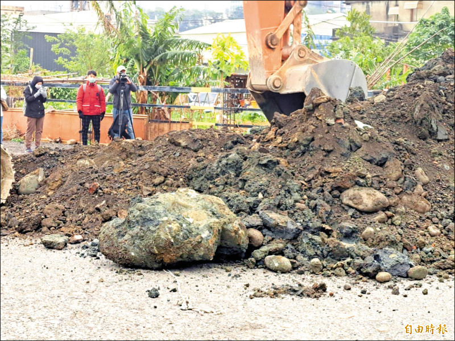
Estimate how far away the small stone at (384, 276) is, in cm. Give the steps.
Opposite edges: (375, 277), (391, 277)
True span ≈ 14.6 cm
Apparent span = 391 - 375 = 16 px
Focal length ≈ 600 px
Distance = focal length · true span / apparent span = 600 · 14.6 / 16 = 547.5 cm
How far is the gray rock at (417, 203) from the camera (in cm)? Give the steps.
Opposite edges: (401, 196), (430, 209)
True span ≈ 35.2 cm
Apparent span = √((430 - 401)² + (209 - 196)²) = 32 px
Distance = focal length · true span / apparent span = 600 · 35.2 / 32 = 660.0 cm
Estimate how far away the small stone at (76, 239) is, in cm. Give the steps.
Opposite edges: (68, 240), (83, 238)
True span ≈ 16.2 cm
Apparent span = √((83 - 68)² + (240 - 238)²) = 15 px
Distance = focal length · true span / apparent span = 600 · 16.2 / 15 = 648.0 cm
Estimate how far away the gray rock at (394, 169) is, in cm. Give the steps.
Opposite edges: (393, 157), (393, 181)
True span ≈ 27.8 cm
Apparent span = 181 - 157 = 24 px
Distance = focal length · true span / apparent span = 600 · 27.8 / 24 = 695.0 cm
